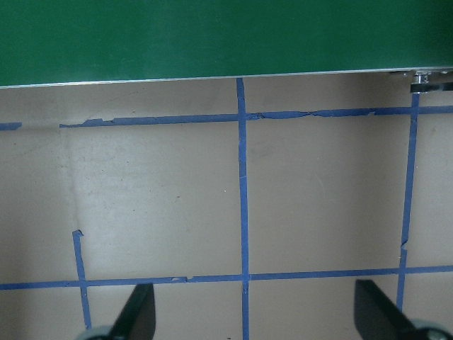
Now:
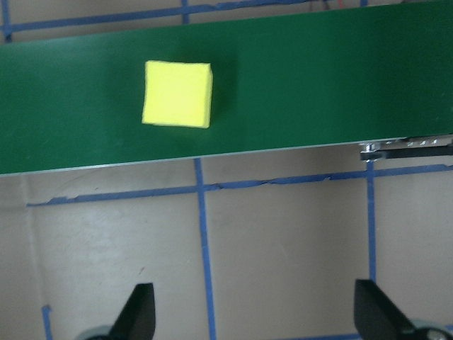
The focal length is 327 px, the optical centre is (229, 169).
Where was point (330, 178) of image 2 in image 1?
[374, 112]
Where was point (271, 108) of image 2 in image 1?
[336, 22]
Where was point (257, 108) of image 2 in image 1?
[321, 21]
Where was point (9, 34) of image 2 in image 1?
out of view
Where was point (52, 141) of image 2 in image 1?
[103, 45]
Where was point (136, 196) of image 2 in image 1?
[175, 122]
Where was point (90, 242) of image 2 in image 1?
[126, 167]
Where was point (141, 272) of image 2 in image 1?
[177, 200]
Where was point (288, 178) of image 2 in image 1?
[332, 111]
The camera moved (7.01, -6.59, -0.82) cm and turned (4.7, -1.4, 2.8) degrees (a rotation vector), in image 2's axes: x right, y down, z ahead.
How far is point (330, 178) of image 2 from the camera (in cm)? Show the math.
In image 1: (374, 112)
Lens distortion: small
With the camera's turn undone = (374, 112) rotated by (-4.7, 1.4, -2.8) degrees = (380, 132)
Parallax in x = 380 - 330 = 50 px
Pixels from centre = 380 - 229 = 151 px
Depth = (focal length * move right - pixels from centre * move ahead) / parallax = (327 * 7.01 - 151 * (-0.82)) / 50 = (2292.27 - (-123.82)) / 50 = 2416.09 / 50 = 48.3 cm
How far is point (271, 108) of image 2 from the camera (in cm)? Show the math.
In image 1: (336, 22)
Lens distortion: small
With the camera's turn undone = (336, 22) rotated by (-4.7, 1.4, -2.8) degrees = (335, 47)
Parallax in x = 335 - 271 = 64 px
Pixels from centre = 335 - 229 = 106 px
Depth = (focal length * move right - pixels from centre * move ahead) / parallax = (327 * 7.01 - 106 * (-0.82)) / 64 = (2292.27 - (-86.92)) / 64 = 2379.19 / 64 = 37.2 cm
